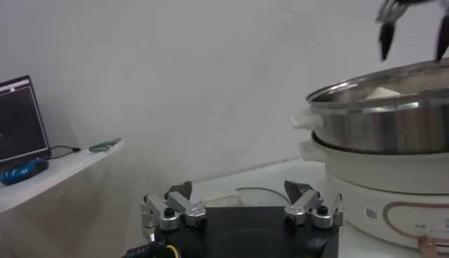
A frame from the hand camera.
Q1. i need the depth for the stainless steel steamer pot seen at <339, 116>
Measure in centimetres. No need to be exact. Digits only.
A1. 32

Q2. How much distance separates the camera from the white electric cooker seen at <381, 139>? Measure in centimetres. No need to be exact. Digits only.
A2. 28

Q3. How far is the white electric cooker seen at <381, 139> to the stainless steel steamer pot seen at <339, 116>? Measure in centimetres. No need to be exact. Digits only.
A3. 6

